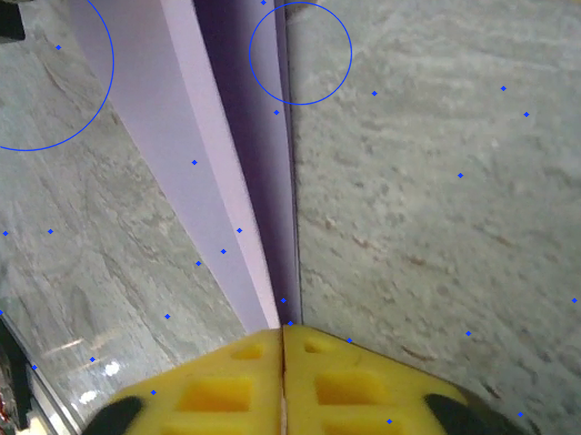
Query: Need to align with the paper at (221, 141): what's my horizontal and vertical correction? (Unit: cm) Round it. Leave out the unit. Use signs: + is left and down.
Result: [1, -4]
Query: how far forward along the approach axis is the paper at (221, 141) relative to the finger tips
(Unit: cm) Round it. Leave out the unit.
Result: 3
